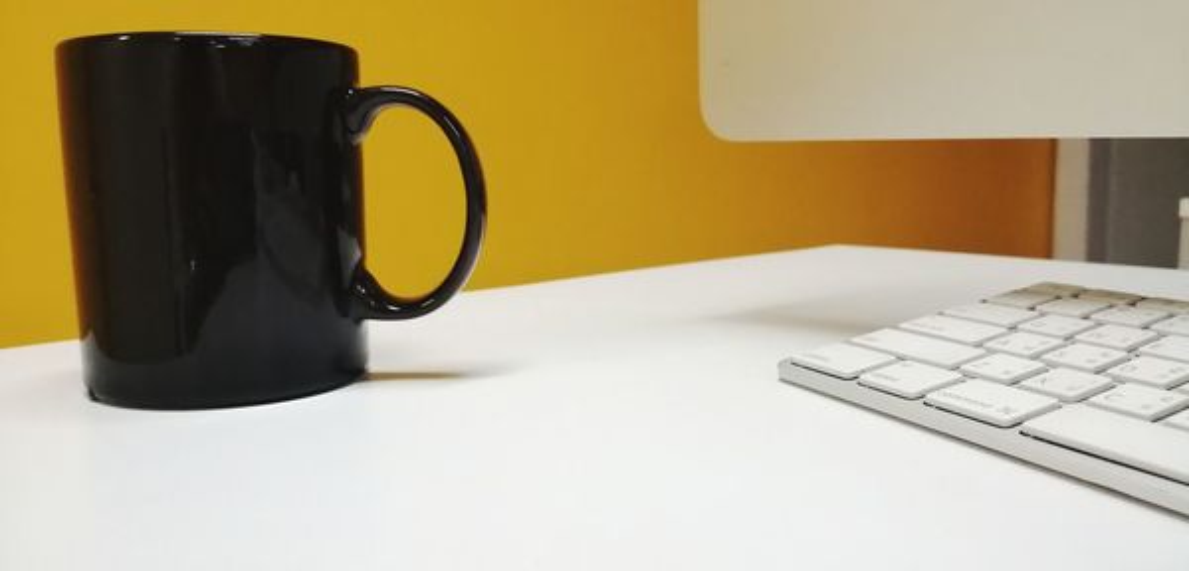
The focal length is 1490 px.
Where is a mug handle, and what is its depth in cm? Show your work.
Location: (474, 203)
Opposite edges: (415, 90), (421, 314)
Apparent span = √((421 − 415)² + (314 − 90)²) = 224 px
True span ≈ 6.3 cm
Distance from the camera = focal length × true span / apparent span = 1490 × 6.3 / 224 = 41.9 cm
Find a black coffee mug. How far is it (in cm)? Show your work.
Location: (228, 215)
Opposite edges: (181, 32), (276, 397)
Apparent span = √((276 − 181)² + (397 − 32)²) = 377 px
True span ≈ 10.1 cm
Distance from the camera = focal length × true span / apparent span = 1490 × 10.1 / 377 = 39.9 cm
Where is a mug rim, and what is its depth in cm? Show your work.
Location: (205, 38)
Opposite edges: (62, 42), (351, 50)
Apparent span = √((351 − 62)² + (50 − 42)²) = 289 px
True span ≈ 7.6 cm
Distance from the camera = focal length × true span / apparent span = 1490 × 7.6 / 289 = 39.2 cm
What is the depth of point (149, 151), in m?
0.39
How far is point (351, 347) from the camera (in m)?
0.43
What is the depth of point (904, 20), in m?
0.47
